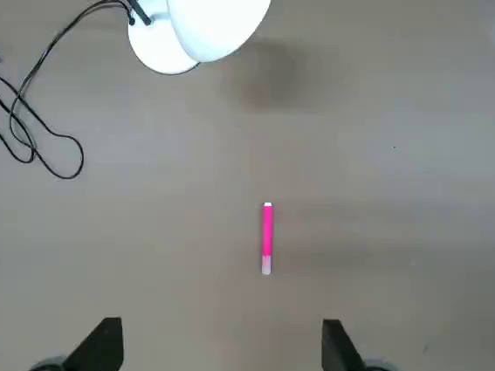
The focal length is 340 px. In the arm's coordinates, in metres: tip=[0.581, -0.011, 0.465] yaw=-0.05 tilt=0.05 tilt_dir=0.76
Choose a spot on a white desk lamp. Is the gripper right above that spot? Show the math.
White desk lamp: at (193, 36)
Going straight down, the gripper lands at: (233, 219)
Gap right in the image ≈ -0.036 m
Gap up in the image ≈ 0.206 m
Image right, in the arm's axes = (cos(yaw), sin(yaw)) = (cos(-0.05), sin(-0.05)) = (0.999, -0.050)
Image up, in the arm's axes = (-sin(yaw), cos(yaw)) = (0.050, 0.999)
Move = gap right * image right + gap up * image up = -0.036 * (0.999, -0.050) + 0.206 * (0.050, 0.999) = (-0.026, 0.208) m
New position = tip + move = (0.581, -0.011) + (-0.026, 0.208) = (0.555, 0.197) m
Distance to move = sqrt((-0.026)^2 + 0.208^2) = 0.210 m
Lined up (within 0.02 m)? 0.210 >= 0.02, so no
